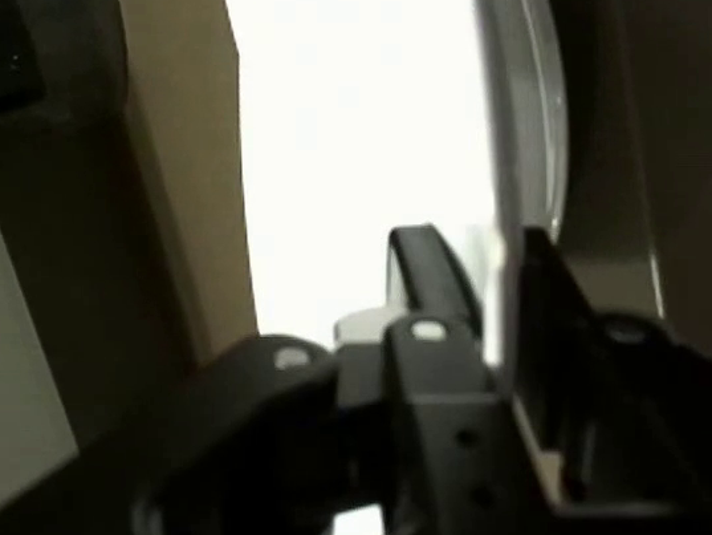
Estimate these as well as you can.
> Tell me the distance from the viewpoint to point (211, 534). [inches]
4.3in
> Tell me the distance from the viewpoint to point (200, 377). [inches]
4.6in
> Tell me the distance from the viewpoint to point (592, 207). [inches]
10.0in
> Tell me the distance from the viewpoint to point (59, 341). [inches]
31.2in
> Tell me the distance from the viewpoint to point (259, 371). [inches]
4.6in
